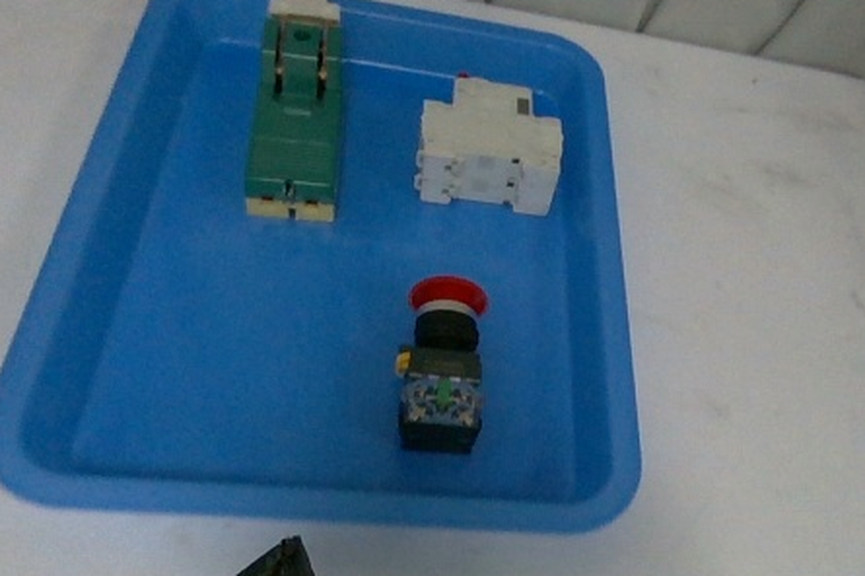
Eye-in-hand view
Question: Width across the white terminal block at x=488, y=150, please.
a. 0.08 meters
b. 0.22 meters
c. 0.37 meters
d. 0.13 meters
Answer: a. 0.08 meters

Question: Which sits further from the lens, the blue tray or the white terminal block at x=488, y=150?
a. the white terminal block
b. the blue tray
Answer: a. the white terminal block

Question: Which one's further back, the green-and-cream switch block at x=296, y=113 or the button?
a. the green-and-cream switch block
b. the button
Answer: a. the green-and-cream switch block

